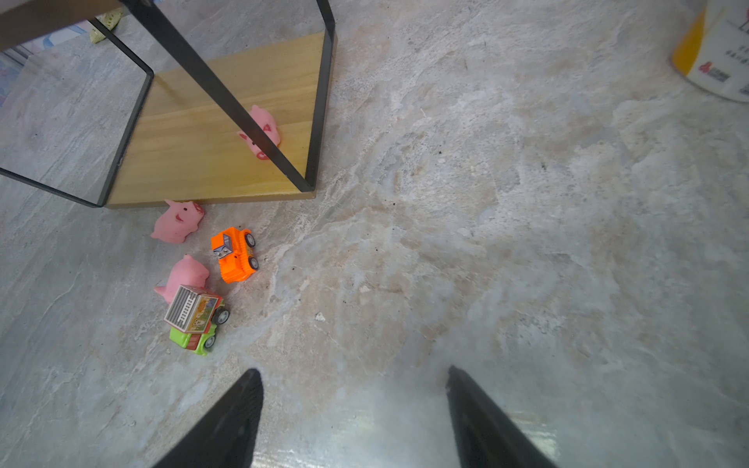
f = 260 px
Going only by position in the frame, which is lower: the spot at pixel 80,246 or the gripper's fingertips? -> the gripper's fingertips
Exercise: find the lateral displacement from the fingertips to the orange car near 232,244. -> left 4.2 inches
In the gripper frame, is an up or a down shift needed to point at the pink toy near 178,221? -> down
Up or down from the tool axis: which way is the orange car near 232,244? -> down
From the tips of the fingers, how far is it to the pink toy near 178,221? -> about 9.8 inches
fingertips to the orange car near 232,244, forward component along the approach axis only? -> about 5.7 inches
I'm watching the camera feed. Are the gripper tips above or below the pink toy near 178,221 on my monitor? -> below
